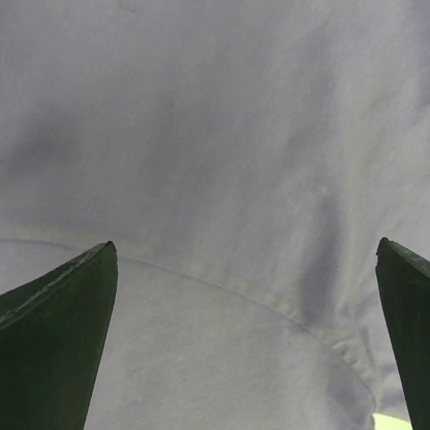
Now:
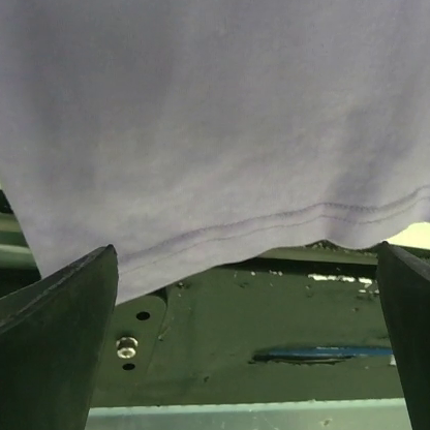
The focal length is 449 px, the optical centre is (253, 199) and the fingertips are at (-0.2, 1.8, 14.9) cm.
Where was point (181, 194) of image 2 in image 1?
out of view
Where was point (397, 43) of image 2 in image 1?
[267, 394]
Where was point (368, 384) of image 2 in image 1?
out of view
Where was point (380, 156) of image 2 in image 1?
out of view
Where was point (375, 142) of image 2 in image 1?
out of view
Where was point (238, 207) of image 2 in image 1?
out of view
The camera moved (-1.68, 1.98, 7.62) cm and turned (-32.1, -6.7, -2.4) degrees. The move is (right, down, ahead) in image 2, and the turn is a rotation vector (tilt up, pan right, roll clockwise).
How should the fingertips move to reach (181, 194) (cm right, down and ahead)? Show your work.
In image 1: out of view, so can't triangulate
Estimated depth ≈ 17.6 cm
Right of the camera = (x - centre x) · depth / focal length = (181 - 253) · 17.6 / 449 = -2.8 cm
Down from the camera = (y - centre y) · depth / focal length = (194 - 199) · 17.6 / 449 = -0.2 cm
From the fingertips = (right, down, depth) - fingertips = (-2.8, -0.2, 17.6) - (-0.2, 1.8, 14.9) = (-2.6, -2.0, 2.7) cm
Would closing now pinch that exact spot? no
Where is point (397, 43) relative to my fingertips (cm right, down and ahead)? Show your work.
In image 1: (267, 394)
Lens distortion: small
Corrected for the turn = (267, 394) rotated by (32.1, 6.7, 2.4) degrees = (316, 133)
Disparity in y = 133 - 43 = 90 px
Pixels from centre = 133 - 199 = -66 px
Depth = (focal length · move down - pixels from centre · move ahead) / disparity = (449 · 1.98 - (-66) · 7.62) / 90 = (889.02 - (-502.92)) / 90 = 1391.94 / 90 = 15.5 cm
Right of the camera = (x - centre x) · depth / focal length = (397 - 253) · 15.5 / 449 = 5.0 cm
Down from the camera = (y - centre y) · depth / focal length = (43 - 199) · 15.5 / 449 = -5.4 cm
From the fingertips = (right, down, depth) - fingertips = (5.0, -5.4, 15.5) - (-0.2, 1.8, 14.9) = (5.2, -7.2, 0.6) cm
Would closing now pinch that exact spot? no
